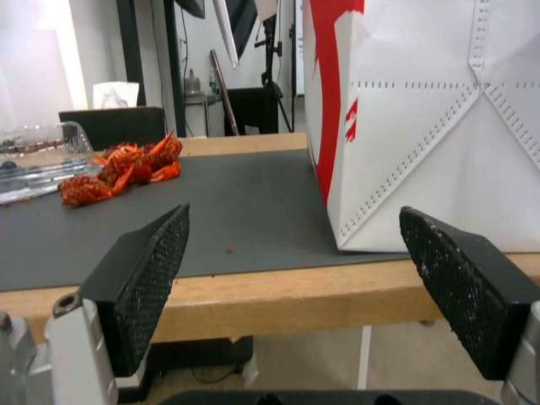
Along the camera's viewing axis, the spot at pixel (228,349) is 118.0 cm out.
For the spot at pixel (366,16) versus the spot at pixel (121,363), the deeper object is the spot at pixel (366,16).
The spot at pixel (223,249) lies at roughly 23.8 cm from the camera.
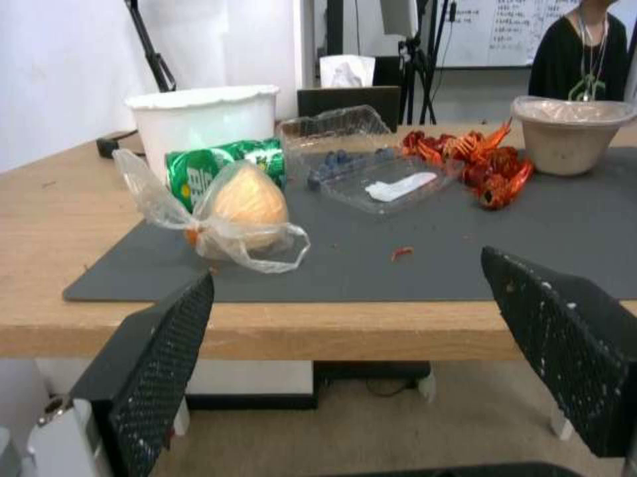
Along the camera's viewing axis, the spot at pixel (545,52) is 170.8 cm out.
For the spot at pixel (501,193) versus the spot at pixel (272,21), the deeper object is the spot at pixel (272,21).
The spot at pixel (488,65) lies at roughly 235.4 cm from the camera.
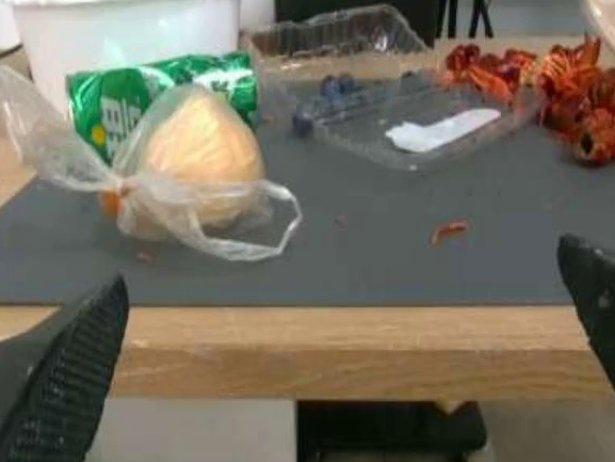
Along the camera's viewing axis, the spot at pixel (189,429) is 113.1 cm out.
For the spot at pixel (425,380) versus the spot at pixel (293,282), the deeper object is the spot at pixel (293,282).
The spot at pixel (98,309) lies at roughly 10.1 cm from the camera.
